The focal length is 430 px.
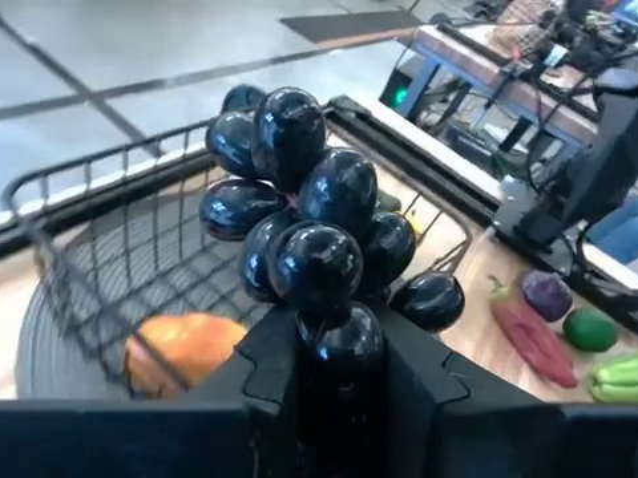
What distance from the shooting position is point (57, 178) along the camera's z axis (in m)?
1.50

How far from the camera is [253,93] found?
1.902 feet

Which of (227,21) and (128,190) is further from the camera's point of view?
(227,21)

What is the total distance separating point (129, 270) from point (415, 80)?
1.60 meters

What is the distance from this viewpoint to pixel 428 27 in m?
1.65

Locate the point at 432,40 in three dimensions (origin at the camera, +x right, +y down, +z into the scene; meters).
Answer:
(0.413, -0.726, 1.594)

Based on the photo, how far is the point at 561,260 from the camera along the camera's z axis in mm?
624

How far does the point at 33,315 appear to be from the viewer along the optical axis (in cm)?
29.8

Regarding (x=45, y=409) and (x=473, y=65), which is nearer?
(x=45, y=409)

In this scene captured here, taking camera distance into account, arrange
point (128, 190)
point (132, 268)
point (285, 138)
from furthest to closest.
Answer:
point (128, 190) → point (132, 268) → point (285, 138)

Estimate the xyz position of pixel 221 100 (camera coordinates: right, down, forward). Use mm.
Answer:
(-545, -770, 2366)

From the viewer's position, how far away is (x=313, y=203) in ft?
0.31

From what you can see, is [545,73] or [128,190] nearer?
[128,190]

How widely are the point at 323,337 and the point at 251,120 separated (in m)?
0.06

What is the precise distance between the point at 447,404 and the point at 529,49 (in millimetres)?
1884

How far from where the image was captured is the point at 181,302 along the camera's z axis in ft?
1.16

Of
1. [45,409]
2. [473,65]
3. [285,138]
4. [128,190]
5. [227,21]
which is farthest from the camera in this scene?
[227,21]

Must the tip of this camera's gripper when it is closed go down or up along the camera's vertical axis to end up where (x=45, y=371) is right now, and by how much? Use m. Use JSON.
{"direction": "down", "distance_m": 0.069}

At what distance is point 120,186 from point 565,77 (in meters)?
1.93

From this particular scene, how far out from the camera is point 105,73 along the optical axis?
2.11 meters

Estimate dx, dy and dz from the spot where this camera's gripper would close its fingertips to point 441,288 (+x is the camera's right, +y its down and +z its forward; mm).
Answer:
(26, -7, 0)

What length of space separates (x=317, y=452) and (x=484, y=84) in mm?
1693

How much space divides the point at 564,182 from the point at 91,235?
56.3 centimetres

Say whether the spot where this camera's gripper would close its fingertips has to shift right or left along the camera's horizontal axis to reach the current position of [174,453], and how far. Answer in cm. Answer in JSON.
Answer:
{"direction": "left", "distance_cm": 1.6}

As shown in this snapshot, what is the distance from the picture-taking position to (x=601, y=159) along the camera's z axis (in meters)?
0.28

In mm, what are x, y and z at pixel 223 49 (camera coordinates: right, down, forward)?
(-642, -1273, 2864)

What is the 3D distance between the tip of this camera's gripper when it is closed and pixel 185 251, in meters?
0.31
